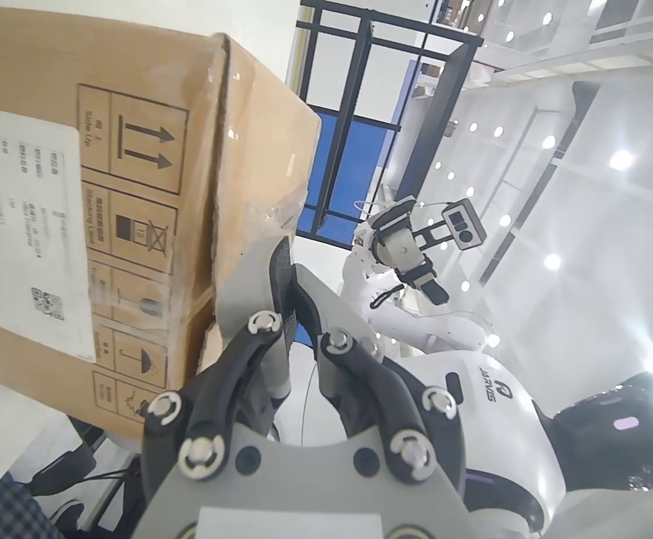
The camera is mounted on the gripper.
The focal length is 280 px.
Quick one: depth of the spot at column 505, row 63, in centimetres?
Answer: That's 505.4 cm.
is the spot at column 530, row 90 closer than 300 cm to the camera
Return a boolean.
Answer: False
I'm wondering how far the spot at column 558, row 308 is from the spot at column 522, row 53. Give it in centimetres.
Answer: About 450.1 cm, straight-line.
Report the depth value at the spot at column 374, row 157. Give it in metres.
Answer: 3.016 m from the camera.
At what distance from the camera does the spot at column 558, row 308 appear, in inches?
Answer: Close to 164.2 in.
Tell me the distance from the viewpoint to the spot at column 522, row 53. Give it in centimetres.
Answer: 481.0 cm from the camera.
